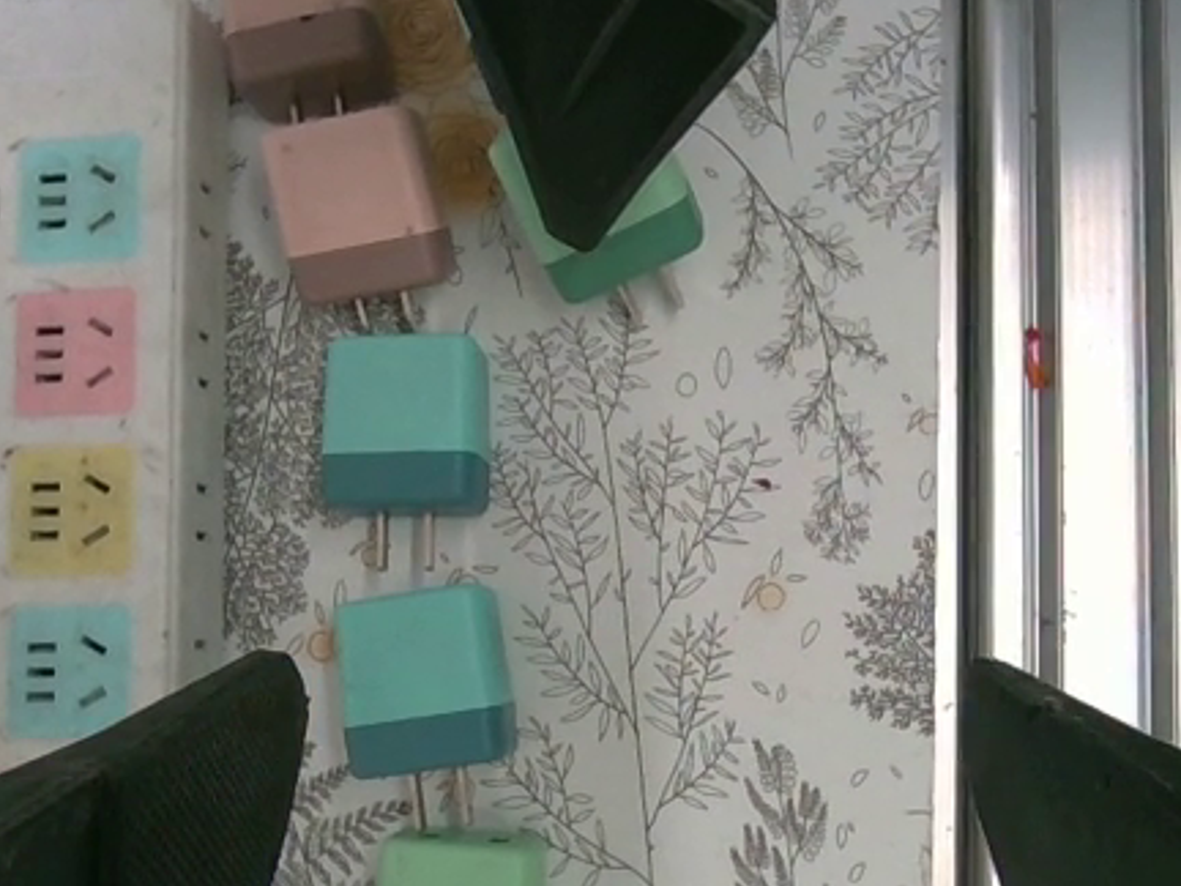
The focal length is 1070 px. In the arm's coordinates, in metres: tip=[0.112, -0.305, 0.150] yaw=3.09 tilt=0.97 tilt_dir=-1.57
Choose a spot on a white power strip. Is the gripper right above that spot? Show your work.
White power strip: at (179, 296)
Spot straight below the gripper: (680, 664)
Gap right in the picture ≈ -0.130 m
Gap up in the picture ≈ 0.096 m
Picture right, in the arm's axes = (cos(yaw), sin(yaw)) = (cos(3.09), sin(3.09)) = (-0.999, 0.052)
Picture up, in the arm's axes = (-sin(yaw), cos(yaw)) = (-0.052, -0.999)
Move = gap right * picture right + gap up * picture up = -0.130 * (-0.999, 0.052) + 0.096 * (-0.052, -0.999) = (0.125, -0.103) m
Goal = tip + move = (0.112, -0.305) + (0.125, -0.103) = (0.237, -0.408) m
Distance to move = sqrt(0.125^2 + (-0.103)^2) = 0.162 m
Lined up (within 0.02 m)? 0.162 >= 0.02, so no
